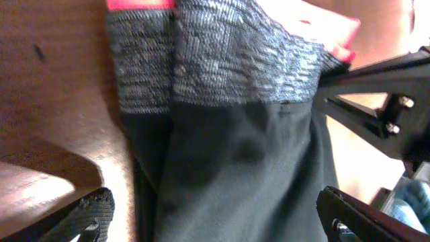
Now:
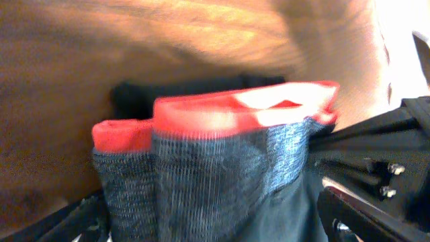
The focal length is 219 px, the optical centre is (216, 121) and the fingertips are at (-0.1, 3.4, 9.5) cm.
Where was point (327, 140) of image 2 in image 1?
[340, 77]
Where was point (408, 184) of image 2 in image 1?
[412, 124]
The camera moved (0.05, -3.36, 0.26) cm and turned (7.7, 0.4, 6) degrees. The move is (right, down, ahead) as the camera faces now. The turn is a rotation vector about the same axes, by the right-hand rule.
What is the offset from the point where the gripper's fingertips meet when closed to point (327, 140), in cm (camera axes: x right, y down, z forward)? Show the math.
Match in image 1: (340, 77)
Lens distortion: small
With the camera's turn undone = (340, 77) rotated by (-7.7, -0.4, -6) degrees = (332, 95)
Shift in y = 95 - 140 = -45 px
Pixels from centre = 95 - 121 = -26 px
Depth = (focal length * move down - pixels from centre * move ahead) / shift = (219 * (-3.36) - (-26) * 0.26) / (-45) = (-735.84 - (-6.76)) / (-45) = -729.08 / (-45) = 16.2 cm
Right of the camera = (x - centre x) * depth / focal length = (327 - 216) * 16.2 / 219 = 8.2 cm
Down from the camera = (y - centre y) * depth / focal length = (140 - 121) * 16.2 / 219 = 1.4 cm
From the fingertips = (right, down, depth) - fingertips = (8.2, 1.4, 16.2) - (-0.1, 3.4, 9.5) = (8.3, -2.0, 6.7) cm
Would closing now pinch that exact spot? no
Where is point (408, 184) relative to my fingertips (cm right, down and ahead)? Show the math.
Match in image 1: (412, 124)
Lens distortion: small
With the camera's turn undone = (412, 124) rotated by (-7.7, -0.4, -6) degrees = (411, 133)
Shift in y = 133 - 184 = -51 px
Pixels from centre = 133 - 121 = 12 px
Depth = (focal length * move down - pixels from centre * move ahead) / shift = (219 * (-3.36) - 12 * 0.26) / (-51) = (-735.84 - 3.12) / (-51) = -738.96 / (-51) = 14.5 cm
Right of the camera: about 12.9 cm
Down from the camera: about 4.2 cm
From the fingertips = (right, down, depth) - fingertips = (12.9, 4.2, 14.5) - (-0.1, 3.4, 9.5) = (13.0, 0.8, 5.0) cm
Would closing now pinch that exact spot? no
